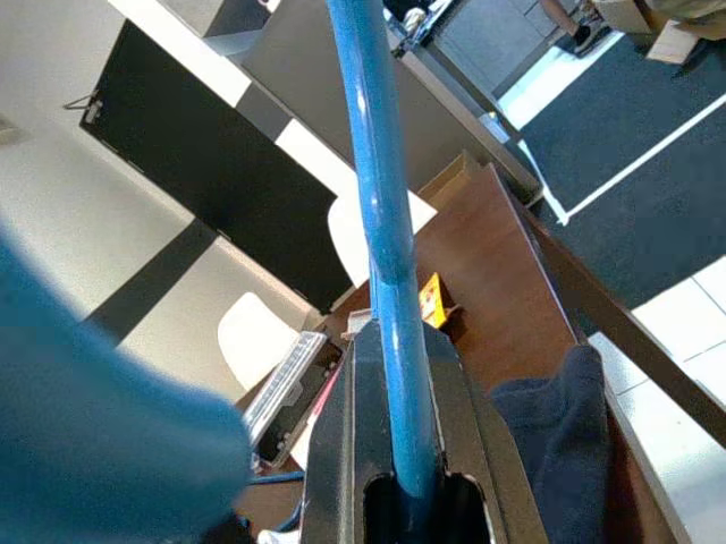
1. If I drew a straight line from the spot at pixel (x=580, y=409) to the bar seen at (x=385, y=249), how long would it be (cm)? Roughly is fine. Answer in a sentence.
The distance from the spot at pixel (x=580, y=409) to the bar seen at (x=385, y=249) is 19 centimetres.
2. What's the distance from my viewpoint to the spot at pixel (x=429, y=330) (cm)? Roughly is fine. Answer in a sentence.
The estimated depth of the spot at pixel (x=429, y=330) from the camera is 9 centimetres.
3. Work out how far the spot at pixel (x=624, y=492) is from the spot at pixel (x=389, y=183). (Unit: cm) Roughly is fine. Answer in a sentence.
The distance of the spot at pixel (x=624, y=492) from the spot at pixel (x=389, y=183) is about 20 centimetres.
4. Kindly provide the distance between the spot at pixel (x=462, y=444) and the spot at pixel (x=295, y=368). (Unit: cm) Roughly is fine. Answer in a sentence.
As the crow flies, the spot at pixel (x=462, y=444) to the spot at pixel (x=295, y=368) is 48 centimetres.
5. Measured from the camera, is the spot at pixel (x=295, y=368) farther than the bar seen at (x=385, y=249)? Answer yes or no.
yes
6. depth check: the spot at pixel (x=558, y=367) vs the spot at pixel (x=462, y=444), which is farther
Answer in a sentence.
Of the spot at pixel (x=558, y=367) and the spot at pixel (x=462, y=444), the one with the larger depth is the spot at pixel (x=558, y=367).
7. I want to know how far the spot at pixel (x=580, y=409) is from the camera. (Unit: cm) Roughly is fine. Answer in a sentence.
The spot at pixel (x=580, y=409) sits 21 centimetres from the camera.
